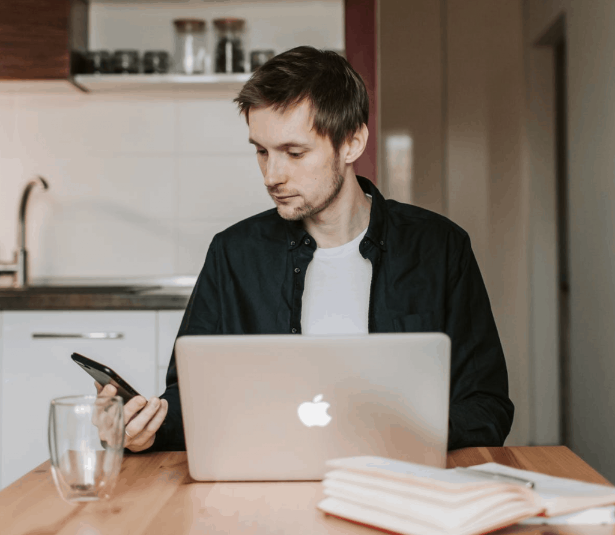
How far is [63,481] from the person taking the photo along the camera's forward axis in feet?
2.59

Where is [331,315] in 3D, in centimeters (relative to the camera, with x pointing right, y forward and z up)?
(5, 149, -11)

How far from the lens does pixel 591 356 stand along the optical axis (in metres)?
2.38

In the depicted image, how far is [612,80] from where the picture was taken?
216cm

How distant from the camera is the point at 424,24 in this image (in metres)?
3.59

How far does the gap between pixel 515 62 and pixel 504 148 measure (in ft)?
1.47

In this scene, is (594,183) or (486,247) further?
(486,247)

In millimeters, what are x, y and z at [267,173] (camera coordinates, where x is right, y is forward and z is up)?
(-86, 1448, 201)

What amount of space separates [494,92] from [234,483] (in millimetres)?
3110

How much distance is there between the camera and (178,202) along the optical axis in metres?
2.88

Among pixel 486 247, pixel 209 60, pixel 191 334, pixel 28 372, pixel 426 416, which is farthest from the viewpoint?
pixel 486 247

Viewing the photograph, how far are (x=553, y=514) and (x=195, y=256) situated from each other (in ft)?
7.56

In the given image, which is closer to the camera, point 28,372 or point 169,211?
point 28,372

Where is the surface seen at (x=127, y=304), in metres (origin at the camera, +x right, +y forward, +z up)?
(-0.60, 2.24, -0.12)

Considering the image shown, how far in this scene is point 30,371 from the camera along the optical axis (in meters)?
2.26

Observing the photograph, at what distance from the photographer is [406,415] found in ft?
2.75

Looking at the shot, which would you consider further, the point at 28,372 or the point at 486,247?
the point at 486,247

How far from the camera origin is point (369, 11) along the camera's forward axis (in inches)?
108

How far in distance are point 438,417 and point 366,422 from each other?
0.30 ft

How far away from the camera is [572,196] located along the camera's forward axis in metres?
2.58

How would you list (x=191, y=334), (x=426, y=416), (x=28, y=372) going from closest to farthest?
(x=426, y=416) → (x=191, y=334) → (x=28, y=372)

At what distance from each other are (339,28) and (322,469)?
2330 millimetres

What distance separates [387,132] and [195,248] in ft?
4.40
